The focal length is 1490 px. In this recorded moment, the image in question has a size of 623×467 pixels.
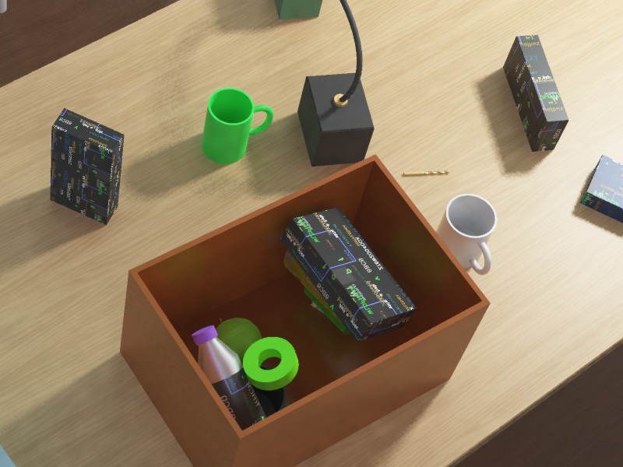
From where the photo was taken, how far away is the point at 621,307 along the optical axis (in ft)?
7.18

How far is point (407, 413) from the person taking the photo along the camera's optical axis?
2.04 metres

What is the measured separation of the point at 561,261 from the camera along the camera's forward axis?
2.21m

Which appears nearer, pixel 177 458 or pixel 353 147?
pixel 177 458

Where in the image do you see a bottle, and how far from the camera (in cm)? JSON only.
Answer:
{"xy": [228, 377], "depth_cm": 183.6}

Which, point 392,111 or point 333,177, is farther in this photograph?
point 392,111

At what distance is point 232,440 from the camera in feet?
5.80

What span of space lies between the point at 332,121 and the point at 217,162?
18.4cm

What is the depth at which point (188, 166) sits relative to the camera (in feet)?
7.21

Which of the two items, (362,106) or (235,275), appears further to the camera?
(362,106)

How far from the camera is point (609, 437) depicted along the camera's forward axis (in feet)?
9.78

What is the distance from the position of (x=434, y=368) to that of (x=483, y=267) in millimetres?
207

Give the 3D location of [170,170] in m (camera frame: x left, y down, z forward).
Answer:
(0.207, -0.094, 2.191)

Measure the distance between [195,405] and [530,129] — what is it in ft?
2.55

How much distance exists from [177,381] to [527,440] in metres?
1.26

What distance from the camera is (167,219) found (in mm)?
2144

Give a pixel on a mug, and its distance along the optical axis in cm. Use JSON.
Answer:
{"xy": [469, 230], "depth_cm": 221.4}

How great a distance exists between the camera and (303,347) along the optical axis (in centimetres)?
206.6

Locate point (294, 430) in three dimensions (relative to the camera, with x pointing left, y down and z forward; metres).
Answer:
(0.021, 0.244, 1.841)
